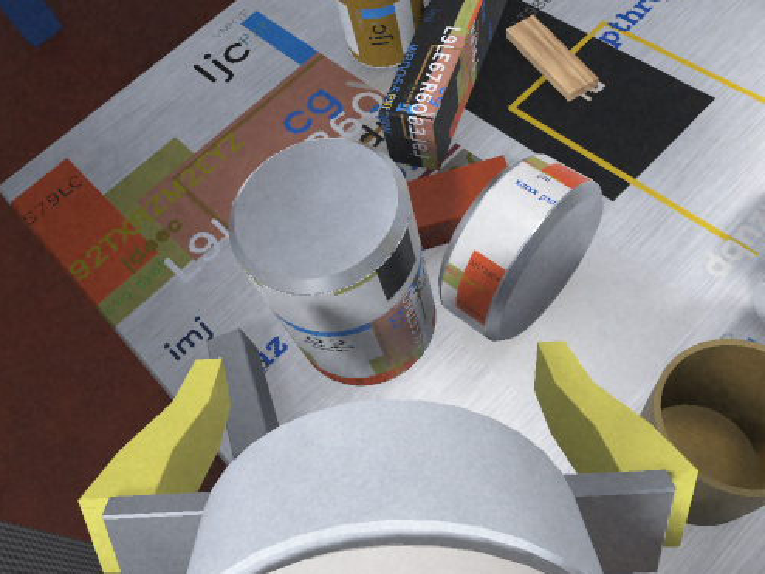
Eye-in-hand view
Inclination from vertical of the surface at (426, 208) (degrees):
90
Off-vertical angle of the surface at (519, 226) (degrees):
75
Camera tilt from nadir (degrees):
29
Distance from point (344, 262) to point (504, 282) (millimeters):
70
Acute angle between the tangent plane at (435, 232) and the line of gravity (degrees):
1
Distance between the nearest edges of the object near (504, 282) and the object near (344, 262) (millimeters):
5
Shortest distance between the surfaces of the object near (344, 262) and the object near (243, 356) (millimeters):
23
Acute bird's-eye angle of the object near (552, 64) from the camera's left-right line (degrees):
62
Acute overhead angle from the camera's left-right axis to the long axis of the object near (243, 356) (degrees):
71
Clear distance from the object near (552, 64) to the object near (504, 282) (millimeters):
91
